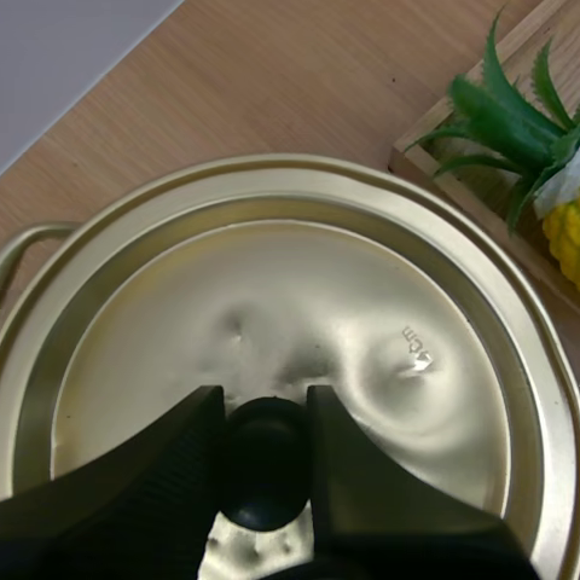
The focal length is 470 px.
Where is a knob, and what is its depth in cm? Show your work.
Location: (262, 465)
Opposite edges: (264, 398), (264, 532)
Span in pixels = 532 - 398 = 134 px
True span ~ 3.2 cm
Distance = focal length * true span / span in pixels = 470 * 3.2 / 134 = 11.2 cm
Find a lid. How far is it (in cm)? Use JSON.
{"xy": [284, 328], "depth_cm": 14.5}
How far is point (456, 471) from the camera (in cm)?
12.7
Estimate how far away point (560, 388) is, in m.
0.13
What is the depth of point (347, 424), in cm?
10.0
